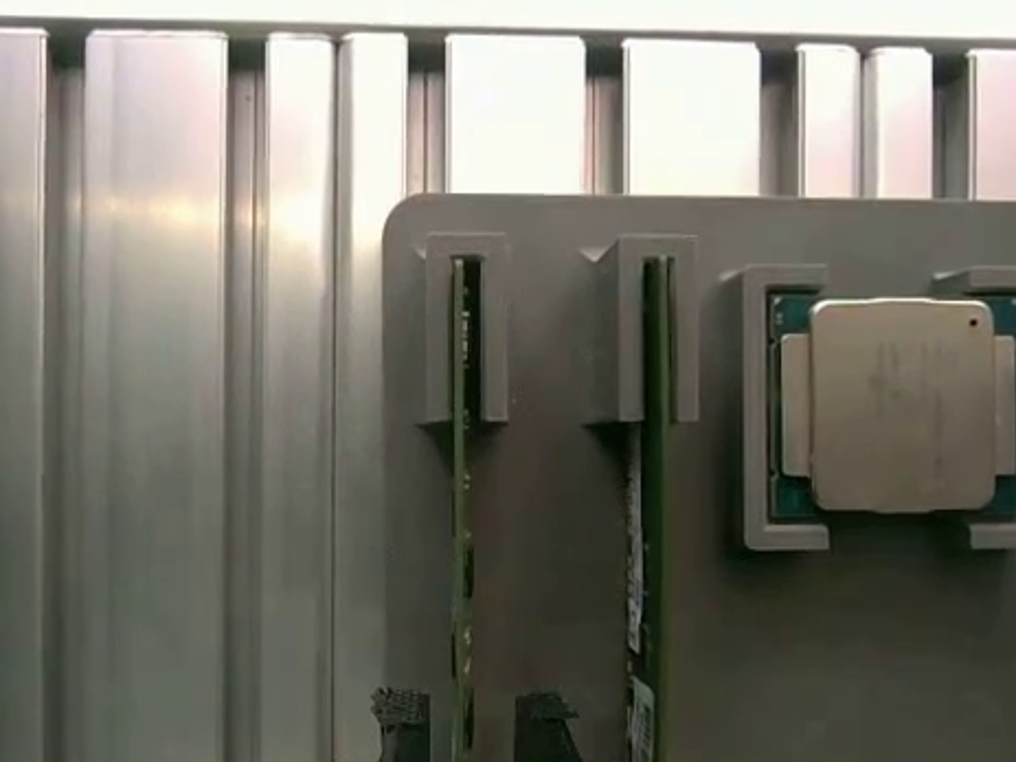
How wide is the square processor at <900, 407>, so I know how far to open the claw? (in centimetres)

approx. 3.9 cm

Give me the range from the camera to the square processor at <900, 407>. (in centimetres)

approx. 17.3 cm

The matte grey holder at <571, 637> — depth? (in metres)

approx. 0.184 m

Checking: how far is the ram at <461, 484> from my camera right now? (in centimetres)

approx. 16.0 cm

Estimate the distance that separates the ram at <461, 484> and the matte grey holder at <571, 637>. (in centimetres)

approx. 4.8 cm

